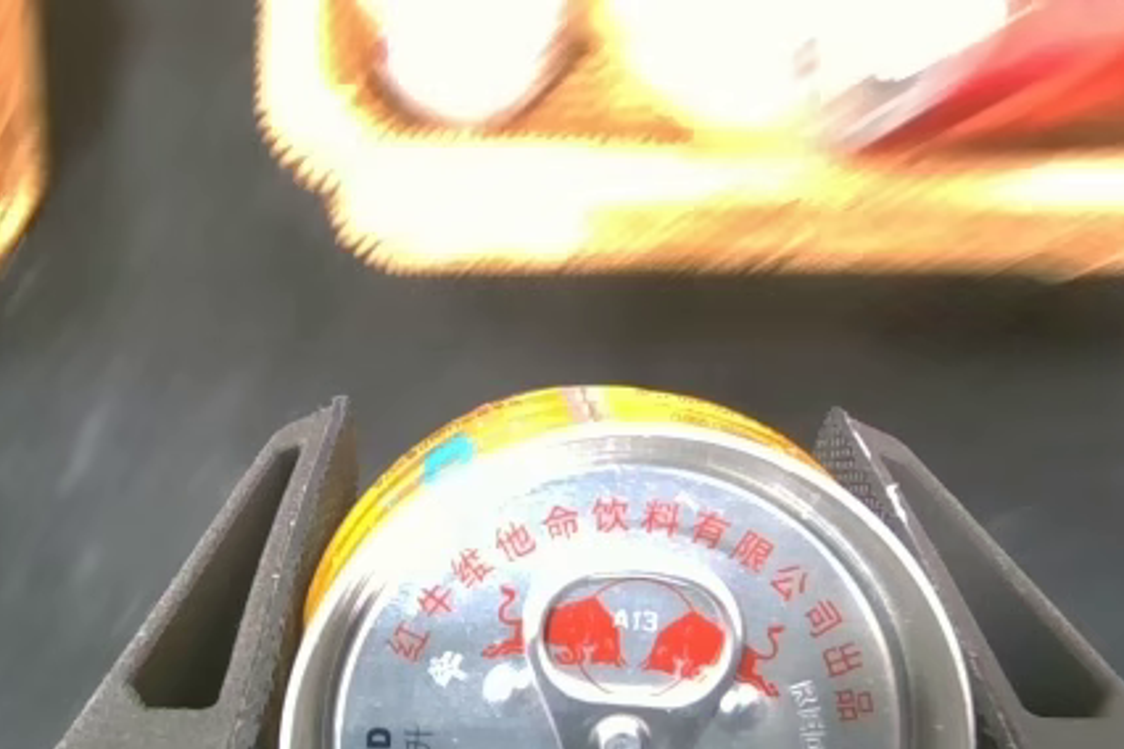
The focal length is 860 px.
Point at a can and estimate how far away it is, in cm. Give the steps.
Position in the image: (626, 721)
Endpoints: (296, 663), (961, 663)
Apparent span = 961 - 296 = 665 px
Physical span ≈ 6.3 cm
Distance = focal length * physical span / apparent span = 860 * 6.3 / 665 = 8.1 cm
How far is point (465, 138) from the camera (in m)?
0.243
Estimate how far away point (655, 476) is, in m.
0.080
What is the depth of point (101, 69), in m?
0.258
